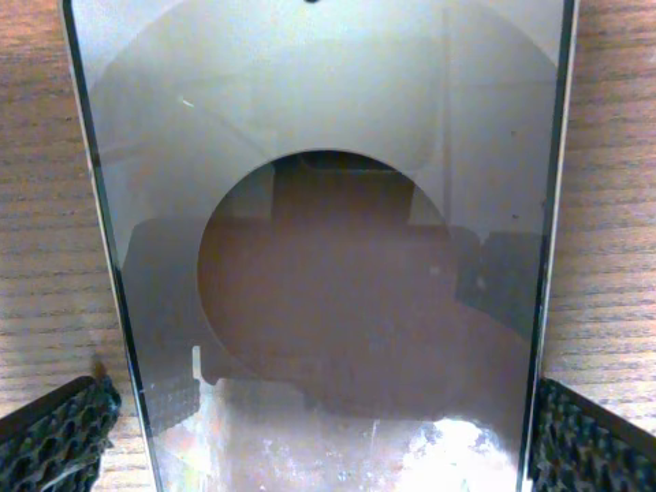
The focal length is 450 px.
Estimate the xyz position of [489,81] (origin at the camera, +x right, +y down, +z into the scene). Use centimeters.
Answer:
(2.8, -2.8, 7.7)

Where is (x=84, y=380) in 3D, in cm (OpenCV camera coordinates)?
(-5.1, 2.8, 9.1)

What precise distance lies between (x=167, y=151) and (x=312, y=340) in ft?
0.15

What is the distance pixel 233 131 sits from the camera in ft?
0.26

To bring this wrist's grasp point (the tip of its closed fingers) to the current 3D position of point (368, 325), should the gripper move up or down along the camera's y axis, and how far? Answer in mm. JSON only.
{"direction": "up", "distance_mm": 18}

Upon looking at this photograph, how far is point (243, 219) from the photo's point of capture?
0.274ft

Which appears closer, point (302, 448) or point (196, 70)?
point (196, 70)

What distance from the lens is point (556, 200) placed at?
0.276ft

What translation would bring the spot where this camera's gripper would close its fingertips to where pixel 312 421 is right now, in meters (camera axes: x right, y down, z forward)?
(0.000, 0.004, 0.001)

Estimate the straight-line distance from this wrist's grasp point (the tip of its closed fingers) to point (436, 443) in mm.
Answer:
29

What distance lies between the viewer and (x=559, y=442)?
8.7 centimetres

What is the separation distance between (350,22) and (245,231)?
0.04m

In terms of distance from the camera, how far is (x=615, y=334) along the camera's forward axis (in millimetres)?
93

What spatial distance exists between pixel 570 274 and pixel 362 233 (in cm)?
4.2

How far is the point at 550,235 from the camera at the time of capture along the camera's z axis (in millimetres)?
86

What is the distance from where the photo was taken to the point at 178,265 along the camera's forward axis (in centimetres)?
8.6

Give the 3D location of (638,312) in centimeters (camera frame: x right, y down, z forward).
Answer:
(6.3, 1.4, 9.1)

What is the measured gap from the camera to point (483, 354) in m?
0.09

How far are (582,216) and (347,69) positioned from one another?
5.2 cm

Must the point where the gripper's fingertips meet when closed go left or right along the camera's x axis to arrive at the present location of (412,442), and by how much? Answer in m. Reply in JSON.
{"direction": "right", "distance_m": 0.021}

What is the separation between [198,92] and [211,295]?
0.04m

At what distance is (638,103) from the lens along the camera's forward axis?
0.08 m
